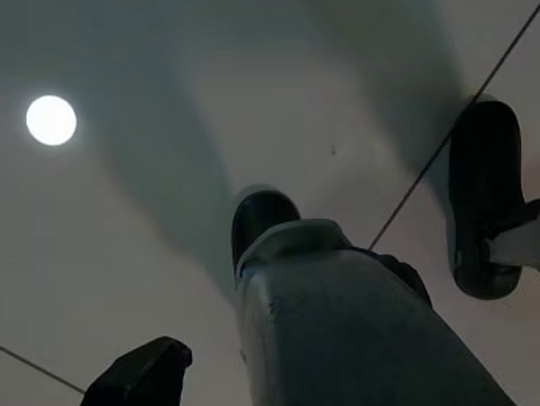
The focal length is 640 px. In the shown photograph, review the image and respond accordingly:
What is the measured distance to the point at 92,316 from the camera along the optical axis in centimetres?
59.0

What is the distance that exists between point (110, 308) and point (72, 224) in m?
0.084

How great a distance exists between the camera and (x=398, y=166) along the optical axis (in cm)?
60.4

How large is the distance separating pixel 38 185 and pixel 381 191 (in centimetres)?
31.1

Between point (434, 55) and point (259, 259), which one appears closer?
point (259, 259)

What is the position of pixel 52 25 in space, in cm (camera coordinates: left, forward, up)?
(18.2, 56.4, 14.8)

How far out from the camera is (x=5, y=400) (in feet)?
1.940

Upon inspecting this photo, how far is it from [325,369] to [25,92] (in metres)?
0.496

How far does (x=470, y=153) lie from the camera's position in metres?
0.578

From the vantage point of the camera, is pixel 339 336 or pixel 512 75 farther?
pixel 512 75

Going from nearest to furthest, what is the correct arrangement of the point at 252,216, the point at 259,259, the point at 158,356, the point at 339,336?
the point at 158,356 < the point at 339,336 < the point at 259,259 < the point at 252,216

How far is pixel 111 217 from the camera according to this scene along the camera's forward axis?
0.584 m

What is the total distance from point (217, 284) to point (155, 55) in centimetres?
21.0

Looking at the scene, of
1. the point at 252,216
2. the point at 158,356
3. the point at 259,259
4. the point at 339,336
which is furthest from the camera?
the point at 252,216

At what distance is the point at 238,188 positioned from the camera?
591mm

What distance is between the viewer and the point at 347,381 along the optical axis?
0.138 meters

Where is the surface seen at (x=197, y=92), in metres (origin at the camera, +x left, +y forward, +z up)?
(0.063, 0.582, 0.096)

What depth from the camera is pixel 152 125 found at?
57.8cm

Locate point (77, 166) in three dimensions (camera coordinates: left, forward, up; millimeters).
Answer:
(169, 578, 31)

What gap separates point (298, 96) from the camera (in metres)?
0.591

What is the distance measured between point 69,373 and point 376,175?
0.344m

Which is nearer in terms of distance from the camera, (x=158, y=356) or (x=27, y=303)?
(x=158, y=356)

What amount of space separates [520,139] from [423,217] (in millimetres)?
115
